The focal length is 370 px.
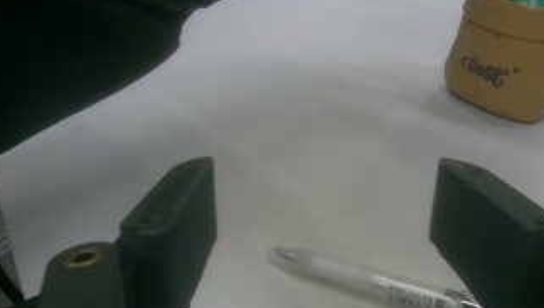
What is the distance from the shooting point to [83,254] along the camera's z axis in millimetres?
67

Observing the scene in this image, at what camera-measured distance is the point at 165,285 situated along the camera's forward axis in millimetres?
70

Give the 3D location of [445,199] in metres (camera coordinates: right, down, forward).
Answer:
(0.045, 0.012, 0.092)

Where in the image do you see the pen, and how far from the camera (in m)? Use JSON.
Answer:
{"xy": [389, 288], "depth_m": 0.159}

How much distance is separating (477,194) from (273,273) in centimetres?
12.6

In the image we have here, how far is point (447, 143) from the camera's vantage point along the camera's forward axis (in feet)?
0.76

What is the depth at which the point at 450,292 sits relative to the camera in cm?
15.2

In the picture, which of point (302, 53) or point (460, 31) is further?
point (302, 53)

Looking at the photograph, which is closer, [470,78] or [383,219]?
[383,219]

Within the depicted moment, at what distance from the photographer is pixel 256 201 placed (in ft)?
0.74

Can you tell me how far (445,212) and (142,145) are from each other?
24.7cm

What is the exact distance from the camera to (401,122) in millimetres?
257

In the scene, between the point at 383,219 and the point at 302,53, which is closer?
the point at 383,219

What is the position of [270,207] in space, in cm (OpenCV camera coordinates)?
(-0.1, 3.2, 21.8)

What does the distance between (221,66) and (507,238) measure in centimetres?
33.6

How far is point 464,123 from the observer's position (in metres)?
0.24

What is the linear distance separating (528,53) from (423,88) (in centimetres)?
8.6

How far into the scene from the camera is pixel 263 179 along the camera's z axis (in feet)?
0.78
